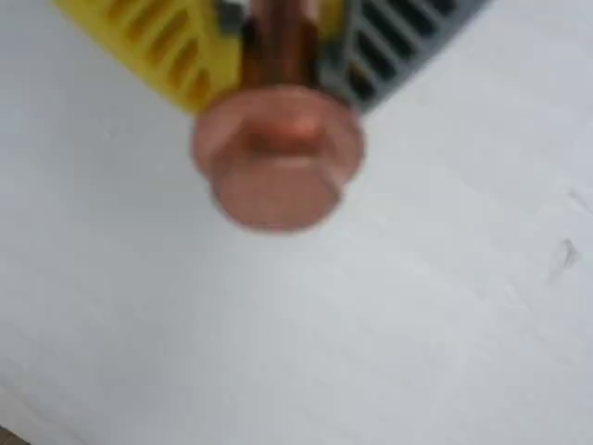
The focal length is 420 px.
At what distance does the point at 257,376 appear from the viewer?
215mm

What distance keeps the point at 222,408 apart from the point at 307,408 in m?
0.042

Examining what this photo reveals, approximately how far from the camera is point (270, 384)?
0.214m

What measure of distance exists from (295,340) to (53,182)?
152 millimetres

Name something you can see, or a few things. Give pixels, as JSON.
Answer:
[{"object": "copper bolt", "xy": [279, 158]}]

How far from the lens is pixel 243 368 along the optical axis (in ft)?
0.706

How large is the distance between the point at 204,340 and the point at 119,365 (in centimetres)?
4.2

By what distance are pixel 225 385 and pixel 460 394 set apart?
0.122 m

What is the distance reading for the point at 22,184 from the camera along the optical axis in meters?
0.221

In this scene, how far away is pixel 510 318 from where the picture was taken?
0.788ft

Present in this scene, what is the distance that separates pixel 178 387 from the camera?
0.685 ft

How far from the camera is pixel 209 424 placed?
0.669 ft

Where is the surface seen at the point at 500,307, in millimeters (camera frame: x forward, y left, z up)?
(241, -122, -51)

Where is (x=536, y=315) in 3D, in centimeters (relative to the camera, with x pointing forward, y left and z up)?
(24.1, -14.2, -5.6)

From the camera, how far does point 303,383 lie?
0.708ft
